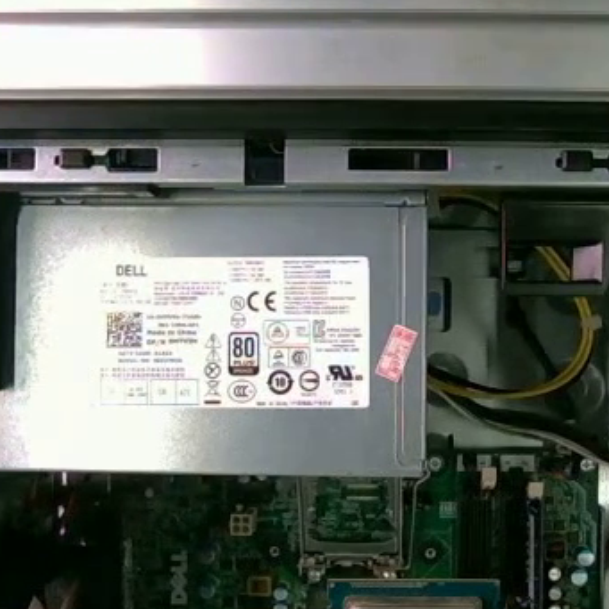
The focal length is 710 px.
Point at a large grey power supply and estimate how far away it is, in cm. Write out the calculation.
Location: (200, 334)
Endpoints: (16, 330), (421, 335)
Span in the image = √((421 − 16)² + (335 − 330)²) = 405 px
Physical span ≈ 11.5 cm
Distance = focal length × physical span ÷ span in the image = 710 × 11.5 ÷ 405 = 20.2 cm
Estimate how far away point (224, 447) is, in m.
0.20
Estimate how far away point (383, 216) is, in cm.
19.9
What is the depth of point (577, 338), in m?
0.35
